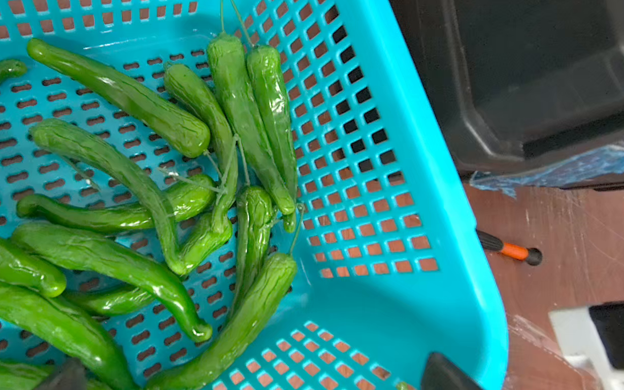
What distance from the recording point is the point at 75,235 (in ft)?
0.477

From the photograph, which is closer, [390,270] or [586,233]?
[390,270]

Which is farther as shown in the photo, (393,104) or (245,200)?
(245,200)

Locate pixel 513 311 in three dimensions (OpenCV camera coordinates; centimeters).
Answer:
(17.2, 9.3, 33.8)

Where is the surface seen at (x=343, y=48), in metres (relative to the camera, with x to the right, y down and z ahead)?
(0.015, -0.069, 0.171)

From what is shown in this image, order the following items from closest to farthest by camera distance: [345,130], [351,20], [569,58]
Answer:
[569,58] → [351,20] → [345,130]

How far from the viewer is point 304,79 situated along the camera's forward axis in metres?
0.192

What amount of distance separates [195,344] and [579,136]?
0.694 feet

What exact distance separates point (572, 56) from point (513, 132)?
37mm

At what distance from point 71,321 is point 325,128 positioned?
0.503 ft

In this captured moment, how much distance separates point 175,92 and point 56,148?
2.67 inches

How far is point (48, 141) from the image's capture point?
15.1cm

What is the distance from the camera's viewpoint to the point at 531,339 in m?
0.343

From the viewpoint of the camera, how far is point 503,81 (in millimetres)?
161

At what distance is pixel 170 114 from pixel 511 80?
0.532 feet

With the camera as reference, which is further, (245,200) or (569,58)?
(245,200)

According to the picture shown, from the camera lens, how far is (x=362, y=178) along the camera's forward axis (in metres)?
0.186

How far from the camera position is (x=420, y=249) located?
18.1 cm

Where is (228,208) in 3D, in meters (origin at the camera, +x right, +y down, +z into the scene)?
(-0.048, 0.007, 0.187)

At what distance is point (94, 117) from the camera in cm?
17.7

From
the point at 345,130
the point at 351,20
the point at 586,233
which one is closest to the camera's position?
the point at 351,20

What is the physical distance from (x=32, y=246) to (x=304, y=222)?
147mm

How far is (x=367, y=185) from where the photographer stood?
0.642 feet
